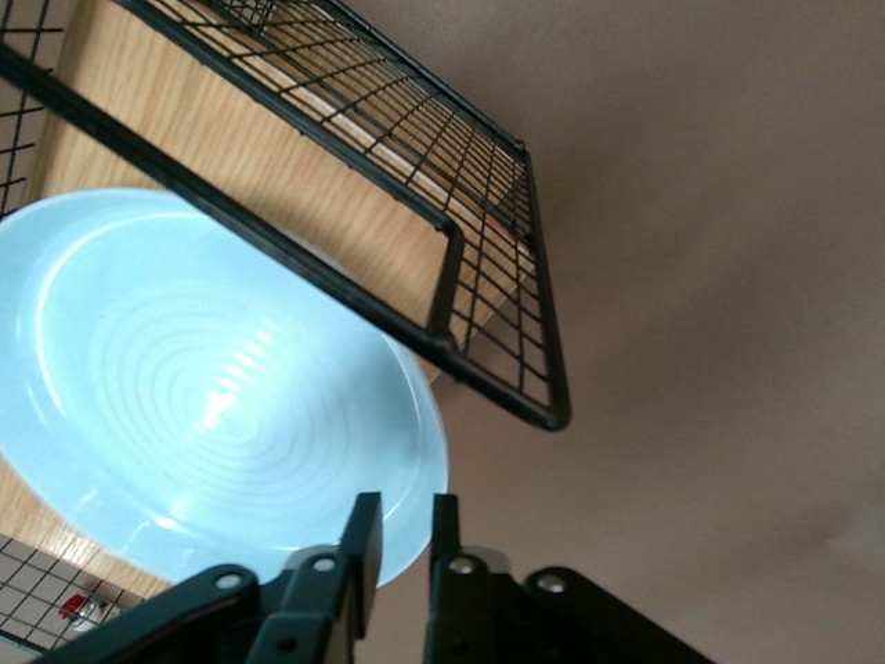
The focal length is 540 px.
**is the gripper right of the plate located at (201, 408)
Return a boolean.**
true

**How much higher or lower than the tool line is the plate, as seen by the wrist camera in millimetres?**
up: 28 mm

